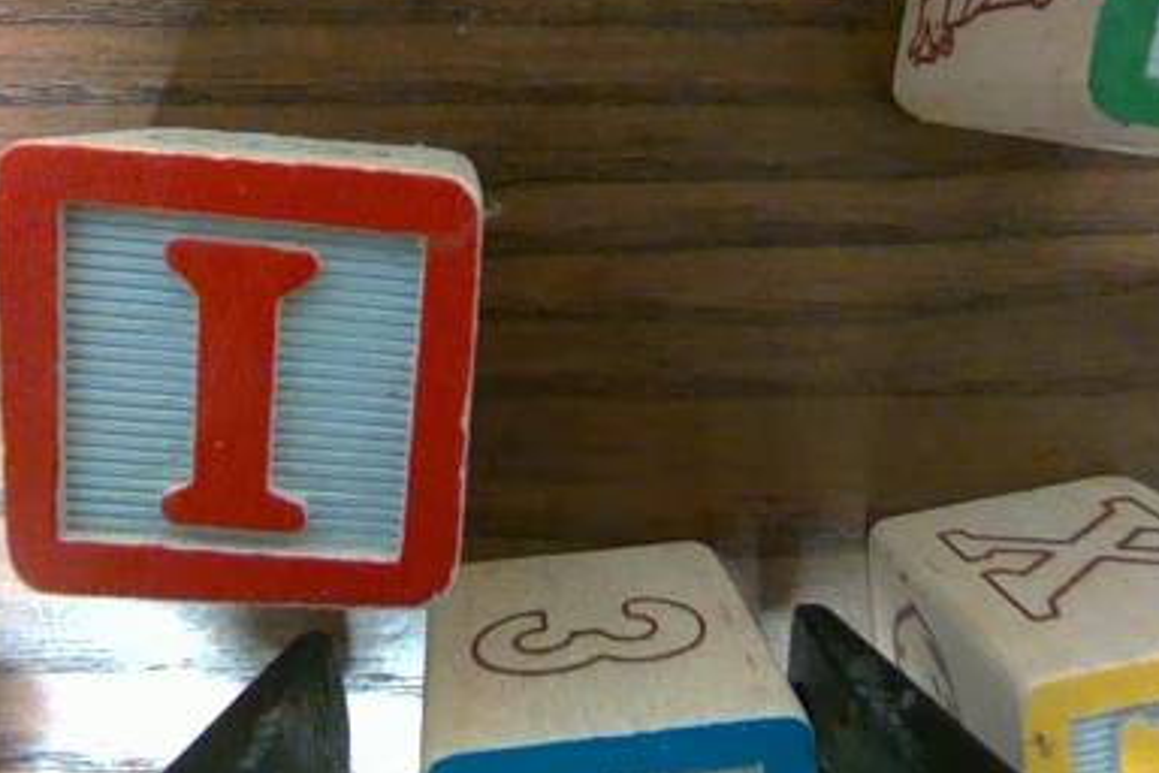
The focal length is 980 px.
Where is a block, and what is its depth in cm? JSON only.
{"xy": [236, 267], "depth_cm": 6.2}
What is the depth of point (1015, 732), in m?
0.08
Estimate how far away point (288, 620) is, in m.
0.10
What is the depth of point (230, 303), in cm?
6.2
